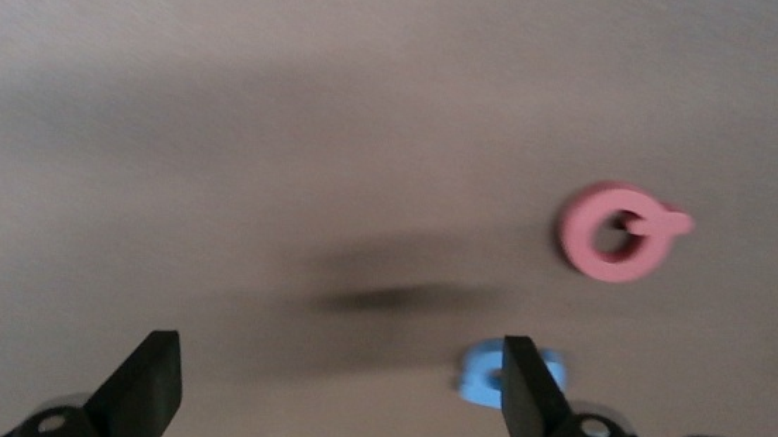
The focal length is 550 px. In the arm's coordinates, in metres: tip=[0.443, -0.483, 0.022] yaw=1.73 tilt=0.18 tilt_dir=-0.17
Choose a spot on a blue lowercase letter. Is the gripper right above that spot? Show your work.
Blue lowercase letter: pixel (486, 371)
Spot straight below the gripper: (352, 308)
Gap right in the picture: about 0.047 m
Gap up in the picture: about -0.022 m
Picture right, in the arm's axes = (cos(yaw), sin(yaw)) = (cos(1.73), sin(1.73)) = (-0.159, 0.987)
Picture up, in the arm's axes = (-sin(yaw), cos(yaw)) = (-0.987, -0.159)
Move = gap right * picture right + gap up * picture up = 0.047 * (-0.159, 0.987) + (-0.022) * (-0.987, -0.159) = (0.014, 0.050) m
Target = tip + move = (0.443, -0.483) + (0.014, 0.050) = (0.457, -0.433) m
Length of the move = sqrt(0.014^2 + 0.050^2) = 0.052 m
Lined up (within 0.02 m)? 0.052 >= 0.02, so no
